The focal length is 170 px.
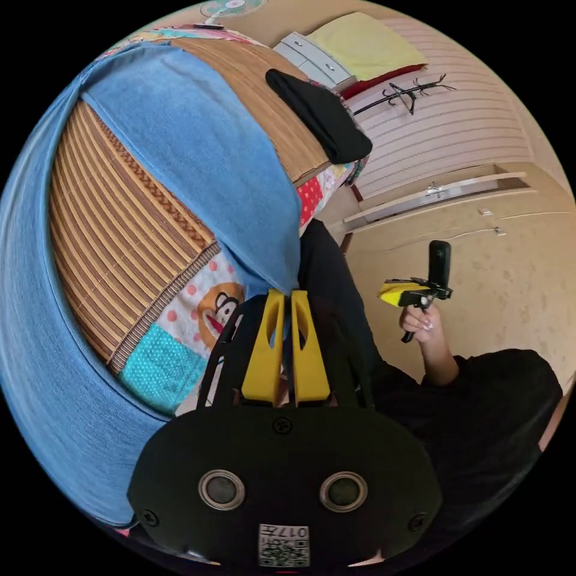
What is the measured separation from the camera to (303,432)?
44 mm

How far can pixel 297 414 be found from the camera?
4.9 centimetres

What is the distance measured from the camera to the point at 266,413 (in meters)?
0.049

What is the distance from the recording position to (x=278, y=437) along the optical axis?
0.043 metres

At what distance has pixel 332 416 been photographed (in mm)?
48
